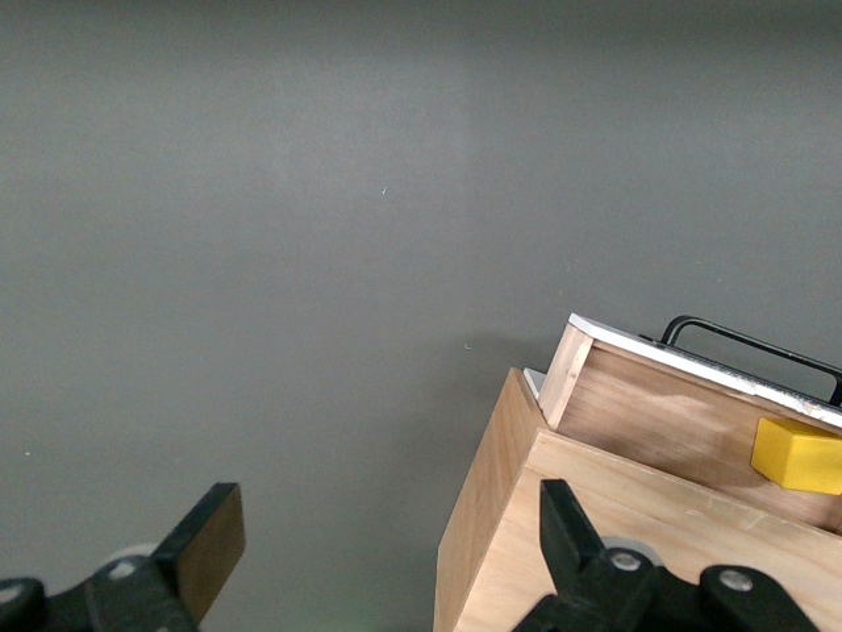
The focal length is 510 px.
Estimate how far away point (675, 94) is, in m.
0.55
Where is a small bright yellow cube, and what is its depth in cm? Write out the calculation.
Pixel: (796, 454)
Edge pixels: (795, 489), (802, 423)
Size in the image = √((802 - 795)² + (489 - 423)²) = 66 px
Actual size ≈ 5.4 cm
Distance from the camera = focal length × actual size / size in the image = 510 × 5.4 / 66 = 41.7 cm
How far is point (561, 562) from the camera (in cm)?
12.7
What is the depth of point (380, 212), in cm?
58.5
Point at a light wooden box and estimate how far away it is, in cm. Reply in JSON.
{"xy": [647, 428], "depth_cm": 46.1}
